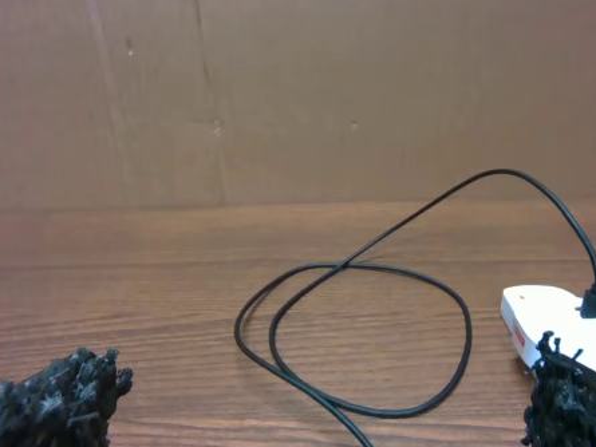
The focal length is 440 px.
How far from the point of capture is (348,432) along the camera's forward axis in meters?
0.29

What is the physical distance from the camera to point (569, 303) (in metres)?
0.30

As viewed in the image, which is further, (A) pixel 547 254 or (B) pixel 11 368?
(A) pixel 547 254

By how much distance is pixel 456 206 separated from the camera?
23.40 inches

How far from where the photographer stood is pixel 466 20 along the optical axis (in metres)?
0.52

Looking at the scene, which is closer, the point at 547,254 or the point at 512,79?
the point at 547,254

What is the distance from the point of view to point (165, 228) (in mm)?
606

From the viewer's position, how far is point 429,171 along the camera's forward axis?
0.60m

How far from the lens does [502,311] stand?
37.0cm

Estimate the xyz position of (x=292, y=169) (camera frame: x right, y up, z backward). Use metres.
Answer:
(-0.006, 0.078, -0.625)

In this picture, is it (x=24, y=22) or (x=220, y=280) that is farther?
(x=24, y=22)

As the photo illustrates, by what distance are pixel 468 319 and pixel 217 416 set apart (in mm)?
224

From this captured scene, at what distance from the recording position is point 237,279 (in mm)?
475

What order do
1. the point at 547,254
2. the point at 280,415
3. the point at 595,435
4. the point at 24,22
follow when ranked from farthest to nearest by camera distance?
1. the point at 24,22
2. the point at 547,254
3. the point at 280,415
4. the point at 595,435

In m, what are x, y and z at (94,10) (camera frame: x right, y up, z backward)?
(-0.258, 0.272, -0.562)

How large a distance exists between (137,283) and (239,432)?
0.24 m

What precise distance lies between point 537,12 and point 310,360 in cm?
48.5

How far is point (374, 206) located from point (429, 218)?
0.273 feet

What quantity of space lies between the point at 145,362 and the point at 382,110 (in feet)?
1.35

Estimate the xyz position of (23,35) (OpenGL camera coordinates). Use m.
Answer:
(-0.359, 0.247, -0.586)

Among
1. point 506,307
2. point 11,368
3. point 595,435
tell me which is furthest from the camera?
point 11,368

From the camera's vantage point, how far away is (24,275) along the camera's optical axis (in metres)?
0.52

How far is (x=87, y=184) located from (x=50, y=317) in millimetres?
288
